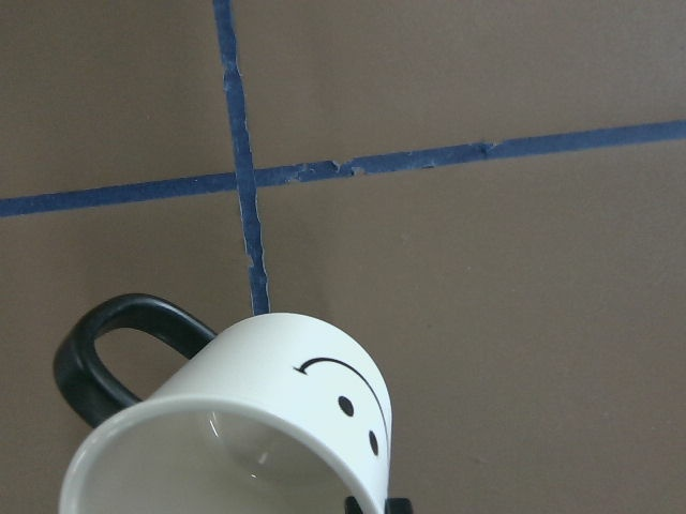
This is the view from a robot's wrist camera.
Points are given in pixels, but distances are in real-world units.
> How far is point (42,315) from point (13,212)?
~5.9 centimetres.
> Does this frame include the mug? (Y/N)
Y.
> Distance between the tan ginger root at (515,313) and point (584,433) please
The camera can't see the tan ginger root from here.
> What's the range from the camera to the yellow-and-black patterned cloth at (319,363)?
I can't see the yellow-and-black patterned cloth here.
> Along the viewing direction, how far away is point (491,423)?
~26.7 centimetres.
